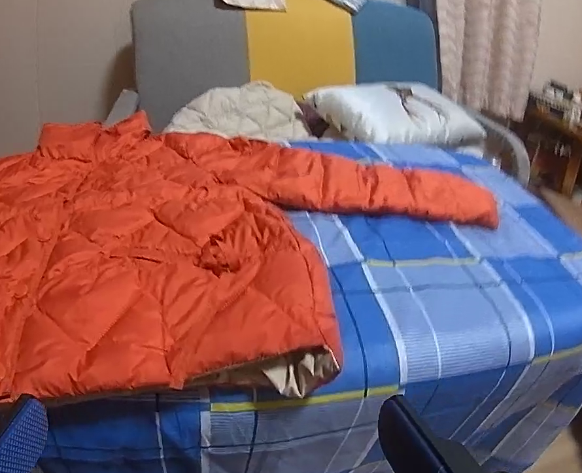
At what distance from the camera does pixel column 384, row 29 appear?
It's about 1.369 meters away.
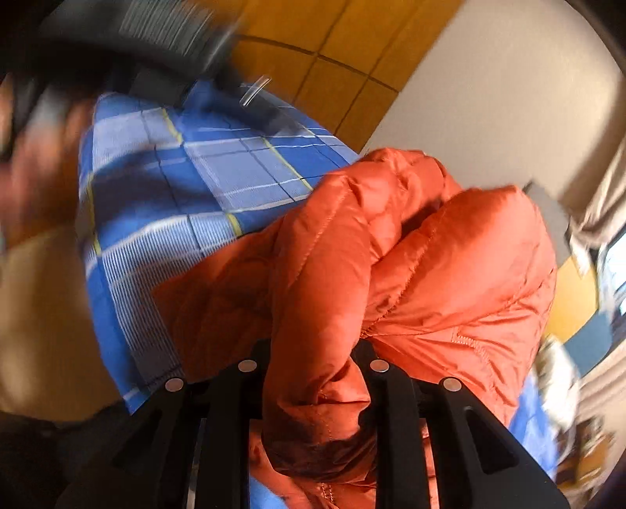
At what distance from the camera does pixel column 434, row 408 appear?
It's about 0.063 meters away.
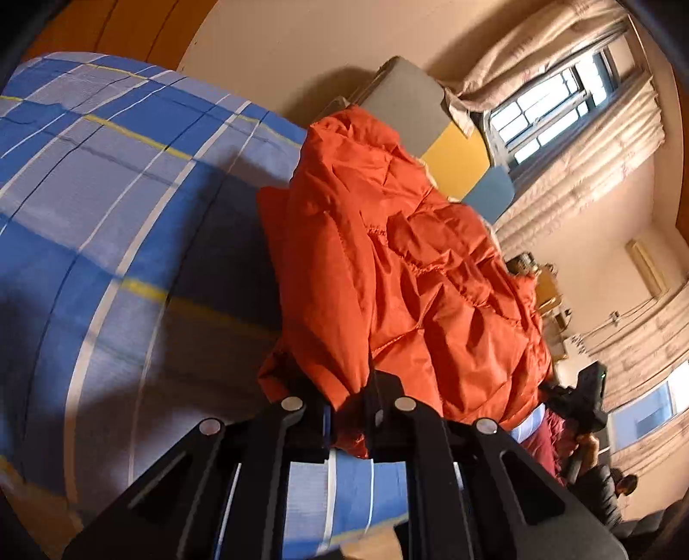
At what distance from the camera does pixel column 565, row 248 appear?
It's about 2.080 meters away.
